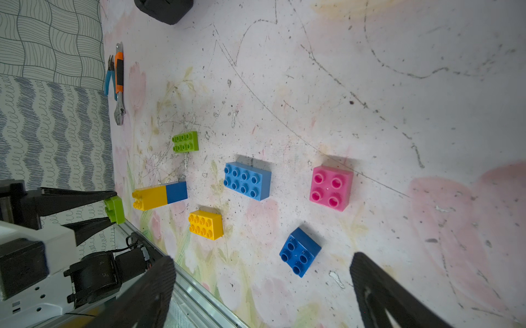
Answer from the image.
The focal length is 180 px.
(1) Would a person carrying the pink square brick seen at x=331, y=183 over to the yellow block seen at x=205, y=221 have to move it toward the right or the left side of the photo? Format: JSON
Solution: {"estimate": "left"}
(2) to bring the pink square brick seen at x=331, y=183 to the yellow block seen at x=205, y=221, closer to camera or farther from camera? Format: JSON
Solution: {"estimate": "farther"}
